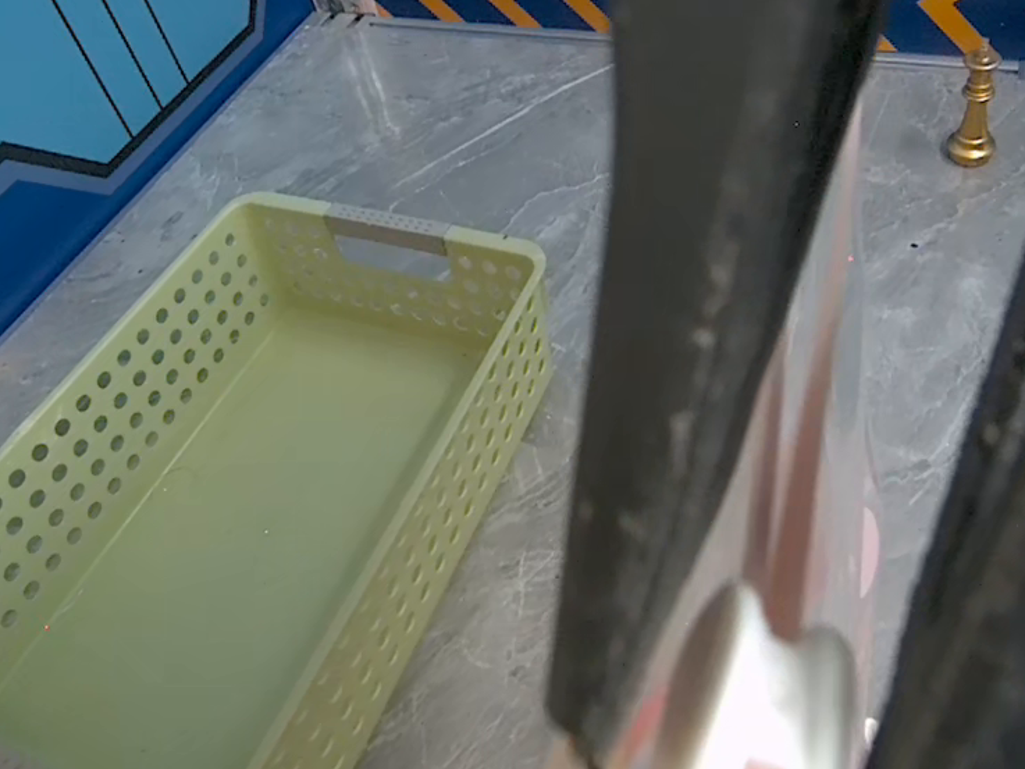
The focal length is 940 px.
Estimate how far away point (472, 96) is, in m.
0.755
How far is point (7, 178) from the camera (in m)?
0.654
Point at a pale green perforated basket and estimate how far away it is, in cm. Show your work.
Position in the image: (148, 620)
Edge pixels: (45, 401), (437, 603)
Size in pixels = sqrt((437 - 45)^2 + (603 - 401)^2) = 441 px
Real size ≈ 21.9 cm
Distance from the camera = focal length * real size / size in pixels = 940 * 21.9 / 441 = 46.7 cm
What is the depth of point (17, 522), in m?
0.452
